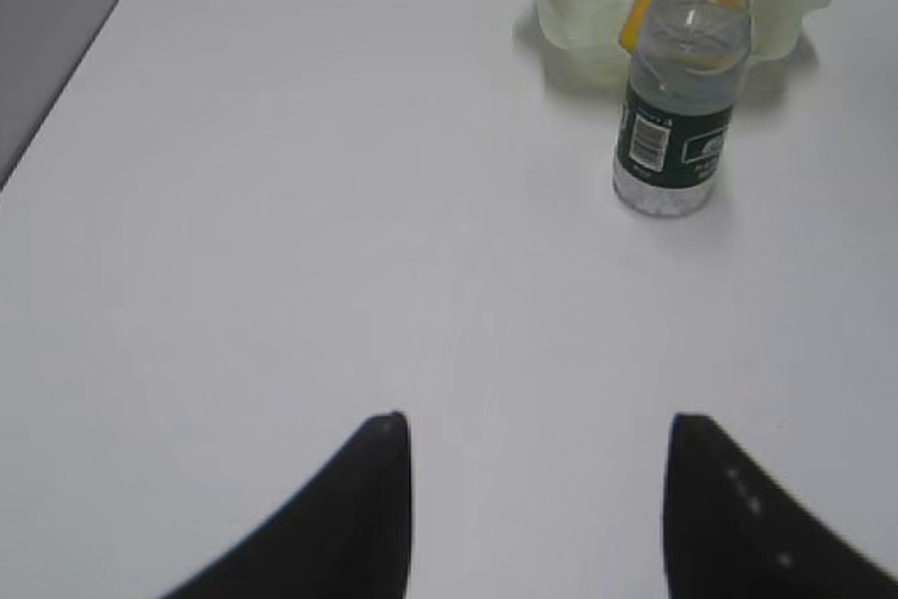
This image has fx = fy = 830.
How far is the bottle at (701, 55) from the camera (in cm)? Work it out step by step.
Physical size ~ 5.3 cm
Edge pixels: (637, 47), (744, 61)
Size in pixels = sqrt((744 - 637)**2 + (61 - 47)**2) = 108 px
Distance from the camera = focal length * physical size / size in pixels = 830 * 5.3 / 108 = 40.7 cm
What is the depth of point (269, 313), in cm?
42.5
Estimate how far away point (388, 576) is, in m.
0.103
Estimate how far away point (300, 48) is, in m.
0.578
